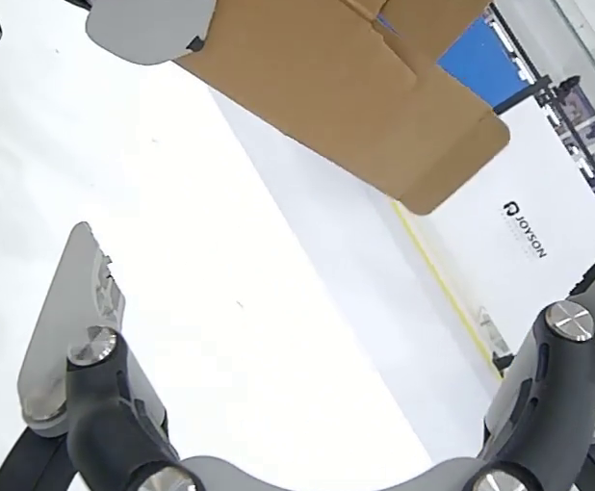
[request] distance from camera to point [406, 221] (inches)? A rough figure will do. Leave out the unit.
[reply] 112
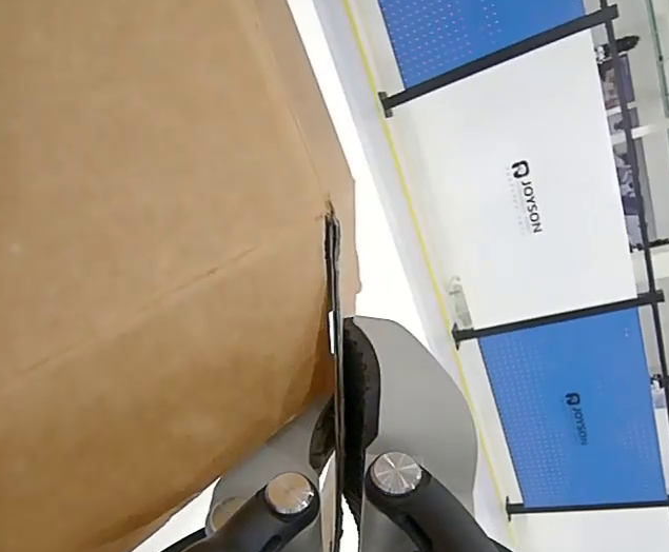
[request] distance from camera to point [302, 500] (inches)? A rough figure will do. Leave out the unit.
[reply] 3
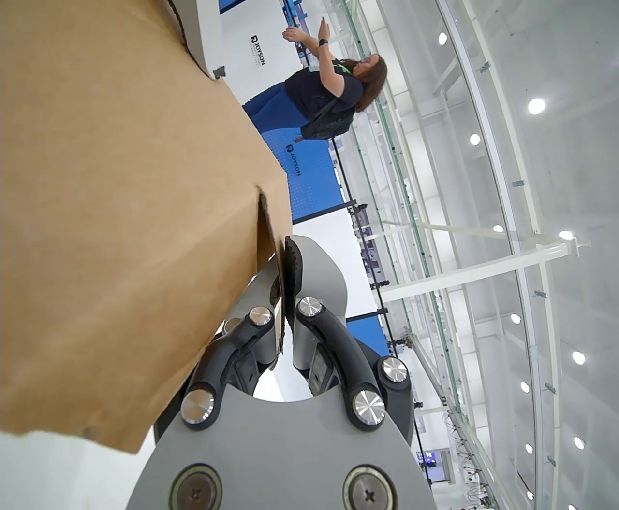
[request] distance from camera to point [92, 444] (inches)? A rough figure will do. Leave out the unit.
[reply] 8
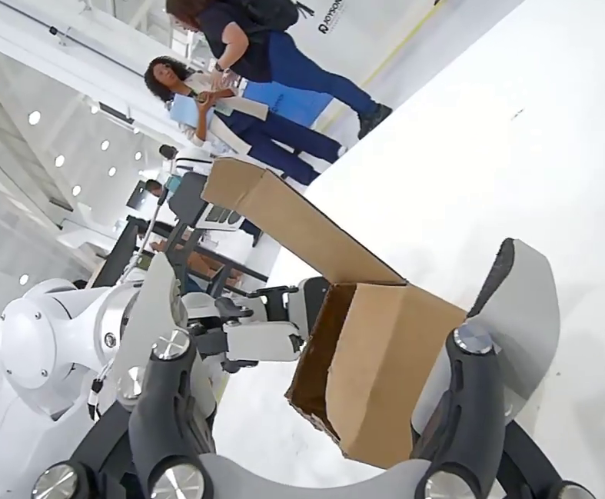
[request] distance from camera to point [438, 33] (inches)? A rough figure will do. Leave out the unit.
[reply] 97
